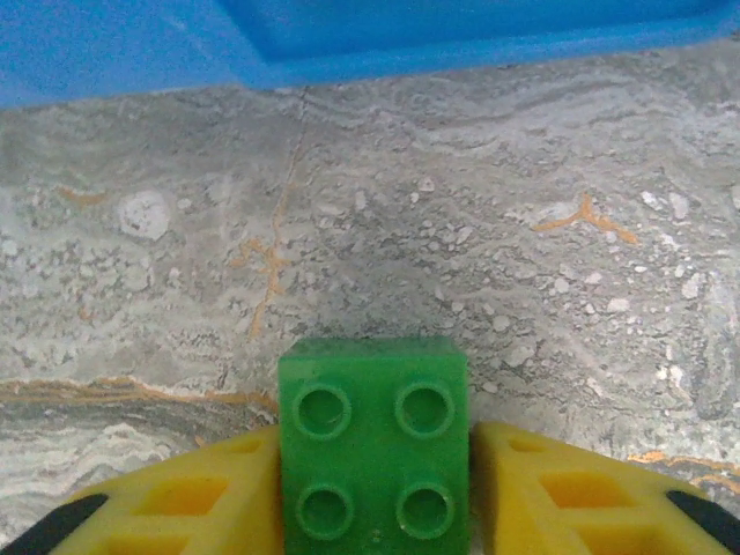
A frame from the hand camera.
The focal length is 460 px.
[request] camera to the marble table at [486, 243] distance pls
Answer in m. Answer in a sentence.
[reply] That's 0.093 meters.
[request] closest to cam between point [243, 490] and point [608, 308]? Tell me briefly.
[reply] Going with point [243, 490].
[request] Can you tell how far point [112, 493] is from the camera (m)? Tell me briefly.
[reply] 0.064 meters, roughly.
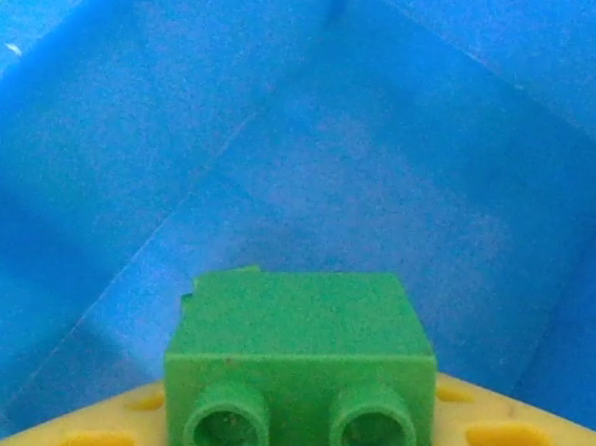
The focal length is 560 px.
[request] camera to the blue floor at [448, 177] distance pls
Answer in m. Answer in a sentence.
[reply] That's 0.205 meters.
[request] closest to cam between point [90, 90] and the green lego at [298, 382]? Tell me briefly.
[reply] Going with the green lego at [298, 382].
[request] Can you tell how far point [471, 255] is from the camera (m)? Tell me briefly.
[reply] 0.197 meters, roughly.
